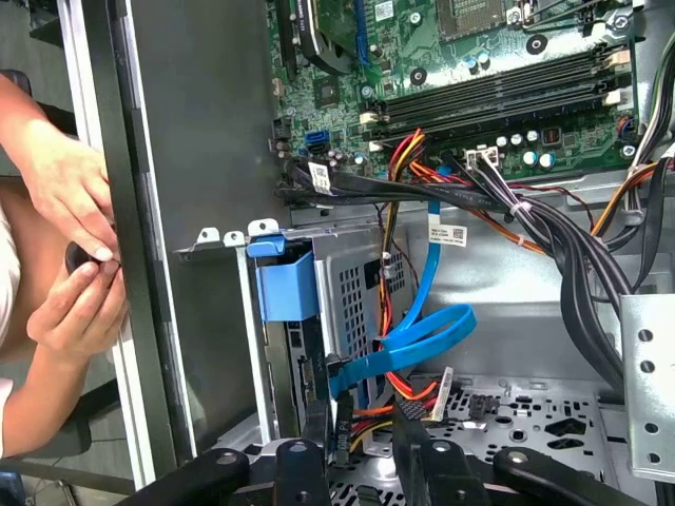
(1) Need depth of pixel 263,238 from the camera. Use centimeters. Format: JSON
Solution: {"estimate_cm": 19.6}
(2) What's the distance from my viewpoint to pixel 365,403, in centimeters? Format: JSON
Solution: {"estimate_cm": 23.4}
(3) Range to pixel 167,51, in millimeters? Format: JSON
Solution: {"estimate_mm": 229}
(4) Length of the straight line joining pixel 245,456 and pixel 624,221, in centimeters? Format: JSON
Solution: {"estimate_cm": 22.7}
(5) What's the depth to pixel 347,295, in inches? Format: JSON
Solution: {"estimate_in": 8.7}
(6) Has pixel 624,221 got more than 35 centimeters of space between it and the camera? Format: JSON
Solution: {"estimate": false}
